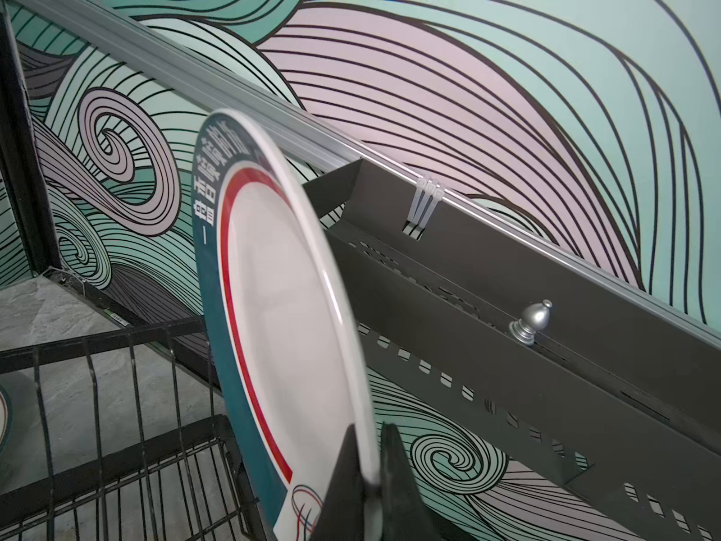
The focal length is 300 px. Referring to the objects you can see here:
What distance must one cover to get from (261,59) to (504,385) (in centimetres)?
31.5

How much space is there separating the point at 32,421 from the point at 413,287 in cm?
49.4

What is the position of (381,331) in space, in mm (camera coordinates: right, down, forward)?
(11, 29, 158)

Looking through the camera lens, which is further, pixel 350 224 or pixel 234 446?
pixel 234 446

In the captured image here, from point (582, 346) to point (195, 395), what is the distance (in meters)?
0.482

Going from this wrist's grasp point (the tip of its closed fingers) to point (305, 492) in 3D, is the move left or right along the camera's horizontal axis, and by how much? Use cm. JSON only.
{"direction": "left", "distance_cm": 2.8}

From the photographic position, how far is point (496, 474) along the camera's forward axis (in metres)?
0.076

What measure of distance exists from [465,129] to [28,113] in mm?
575

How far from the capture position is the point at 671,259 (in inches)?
8.91

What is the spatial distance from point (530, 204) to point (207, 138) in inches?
9.34

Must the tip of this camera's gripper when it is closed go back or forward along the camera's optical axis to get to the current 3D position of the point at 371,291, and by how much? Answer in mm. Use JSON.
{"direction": "forward", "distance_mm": 55}

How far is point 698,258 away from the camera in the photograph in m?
0.220

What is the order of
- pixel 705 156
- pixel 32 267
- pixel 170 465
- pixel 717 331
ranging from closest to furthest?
1. pixel 705 156
2. pixel 717 331
3. pixel 170 465
4. pixel 32 267

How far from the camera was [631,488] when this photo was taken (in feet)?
0.455

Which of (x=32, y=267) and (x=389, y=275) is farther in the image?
(x=32, y=267)

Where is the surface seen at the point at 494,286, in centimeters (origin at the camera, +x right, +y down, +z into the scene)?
(11.1, 1.2, 24.8)

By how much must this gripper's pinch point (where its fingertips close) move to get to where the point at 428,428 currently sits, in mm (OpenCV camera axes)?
(90, 148, 312)

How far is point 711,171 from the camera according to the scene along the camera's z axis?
197 mm

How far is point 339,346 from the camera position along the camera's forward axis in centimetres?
7.2

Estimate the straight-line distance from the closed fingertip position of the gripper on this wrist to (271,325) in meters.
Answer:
0.080

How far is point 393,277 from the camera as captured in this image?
0.462 feet

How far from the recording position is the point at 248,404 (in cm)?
18.4

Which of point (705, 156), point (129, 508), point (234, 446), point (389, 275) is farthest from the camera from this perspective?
point (234, 446)

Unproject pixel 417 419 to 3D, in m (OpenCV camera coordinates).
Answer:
(0.078, 0.187, 0.408)

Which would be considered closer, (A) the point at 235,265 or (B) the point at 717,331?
(A) the point at 235,265

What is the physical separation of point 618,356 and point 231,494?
16.84 inches

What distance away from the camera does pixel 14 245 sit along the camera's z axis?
0.513 m
